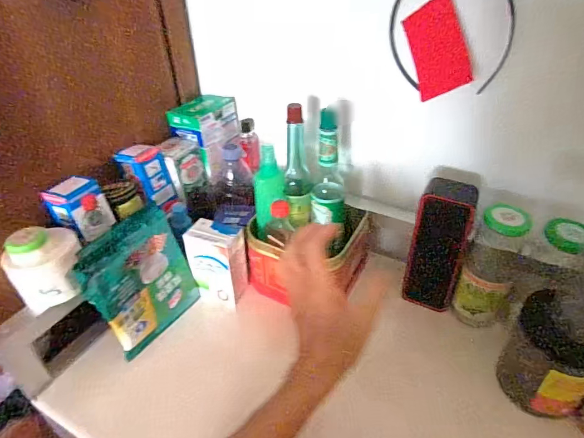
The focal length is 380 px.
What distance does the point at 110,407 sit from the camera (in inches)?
20.76

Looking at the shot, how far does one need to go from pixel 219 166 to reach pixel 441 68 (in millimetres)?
364

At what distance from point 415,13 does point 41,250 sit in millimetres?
467

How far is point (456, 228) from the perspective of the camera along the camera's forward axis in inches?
17.44

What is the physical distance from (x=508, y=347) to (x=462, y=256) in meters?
0.11

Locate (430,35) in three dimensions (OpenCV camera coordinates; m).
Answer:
(0.146, -0.194, 0.388)

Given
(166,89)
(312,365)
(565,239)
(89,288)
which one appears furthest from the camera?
(166,89)

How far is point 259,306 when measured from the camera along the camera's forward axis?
562 millimetres

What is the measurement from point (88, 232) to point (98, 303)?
0.08 meters

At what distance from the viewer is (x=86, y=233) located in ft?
1.49

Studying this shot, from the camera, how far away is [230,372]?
576 mm

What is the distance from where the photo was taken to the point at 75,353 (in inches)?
19.62

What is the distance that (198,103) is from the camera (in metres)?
0.59

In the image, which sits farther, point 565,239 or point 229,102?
point 229,102

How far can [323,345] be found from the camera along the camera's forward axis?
336mm

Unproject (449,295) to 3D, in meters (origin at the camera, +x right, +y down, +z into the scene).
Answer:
(0.200, 0.096, 0.481)

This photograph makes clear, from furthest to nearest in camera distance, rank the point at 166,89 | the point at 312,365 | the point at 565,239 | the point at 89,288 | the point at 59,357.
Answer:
the point at 166,89, the point at 59,357, the point at 89,288, the point at 565,239, the point at 312,365

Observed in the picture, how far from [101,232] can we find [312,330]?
0.28m

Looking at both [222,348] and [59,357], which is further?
[222,348]

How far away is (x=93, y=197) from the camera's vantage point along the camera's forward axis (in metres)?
0.46

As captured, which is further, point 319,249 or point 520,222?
point 520,222

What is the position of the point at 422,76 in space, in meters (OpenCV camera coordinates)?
(0.146, -0.159, 0.411)

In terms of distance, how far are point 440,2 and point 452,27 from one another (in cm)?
2.8
